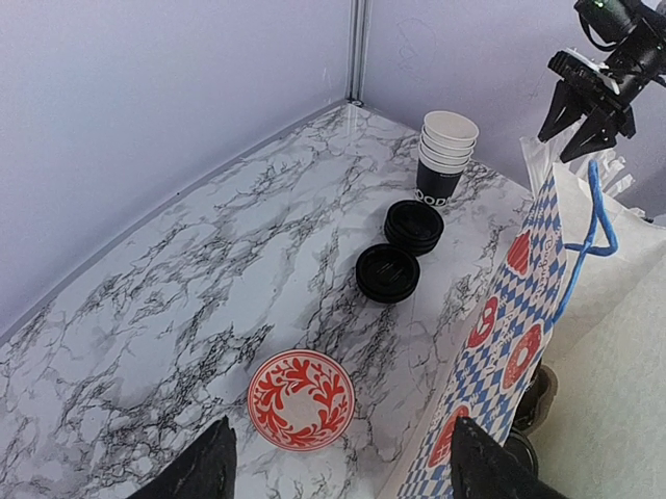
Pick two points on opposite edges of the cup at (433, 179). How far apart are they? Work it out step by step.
Physical size ≈ 6.7 cm
Edges: (417, 177), (457, 183)
Size in the image = √((457 − 417)² + (183 − 177)²) = 40 px
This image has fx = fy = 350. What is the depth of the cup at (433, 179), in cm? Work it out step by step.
Distance from the camera = focal length × physical size / size in the image = 350 × 6.7 / 40 = 58.6 cm
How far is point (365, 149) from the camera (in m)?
0.721
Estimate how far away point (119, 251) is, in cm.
53.2
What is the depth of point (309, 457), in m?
0.358
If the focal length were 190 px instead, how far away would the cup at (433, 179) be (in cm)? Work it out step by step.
Distance from the camera = focal length × physical size / size in the image = 190 × 6.7 / 40 = 31.8 cm
